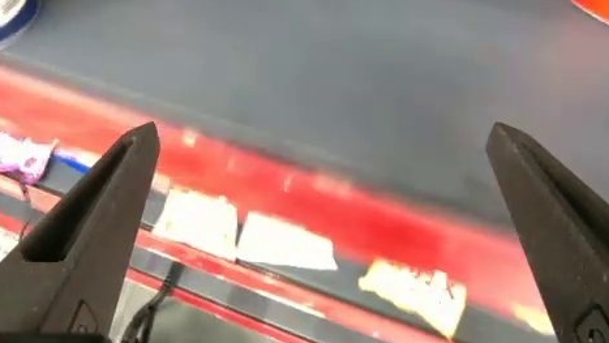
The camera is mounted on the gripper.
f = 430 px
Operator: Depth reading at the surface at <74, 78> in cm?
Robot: approx. 23.8 cm
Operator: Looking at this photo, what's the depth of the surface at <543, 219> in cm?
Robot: approx. 9.9 cm
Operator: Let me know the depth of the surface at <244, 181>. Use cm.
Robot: approx. 22.2 cm
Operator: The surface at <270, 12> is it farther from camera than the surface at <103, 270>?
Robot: yep
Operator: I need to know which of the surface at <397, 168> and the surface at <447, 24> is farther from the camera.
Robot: the surface at <447, 24>
